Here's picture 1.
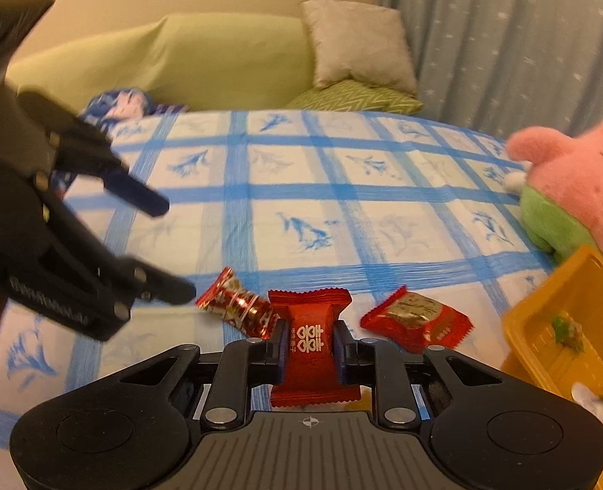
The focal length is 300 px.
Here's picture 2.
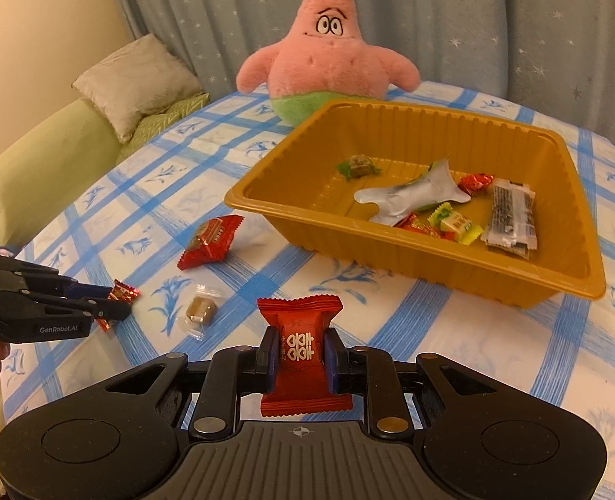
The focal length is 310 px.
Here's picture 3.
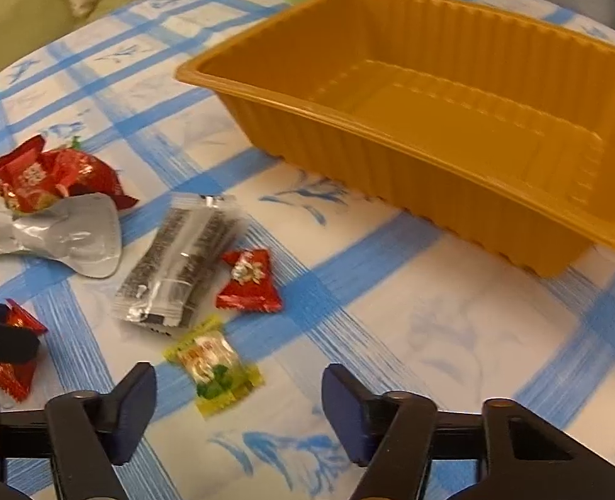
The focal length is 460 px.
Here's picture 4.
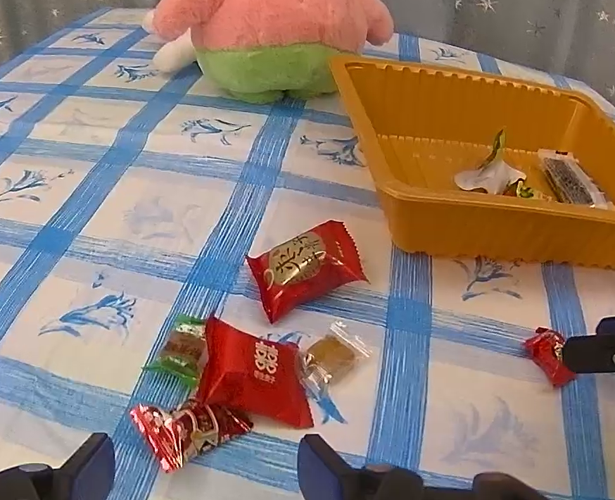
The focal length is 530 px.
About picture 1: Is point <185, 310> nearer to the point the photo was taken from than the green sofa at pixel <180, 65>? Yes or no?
Yes.
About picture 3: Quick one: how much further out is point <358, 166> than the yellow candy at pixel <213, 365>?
5.8 cm.
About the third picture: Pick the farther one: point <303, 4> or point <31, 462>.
Point <303, 4>.
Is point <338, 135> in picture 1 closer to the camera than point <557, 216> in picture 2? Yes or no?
No.
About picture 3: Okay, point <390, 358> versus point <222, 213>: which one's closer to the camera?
Point <390, 358>.
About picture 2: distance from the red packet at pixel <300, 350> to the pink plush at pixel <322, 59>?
34.2 cm.
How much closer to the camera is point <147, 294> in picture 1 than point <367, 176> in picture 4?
28.6 cm.
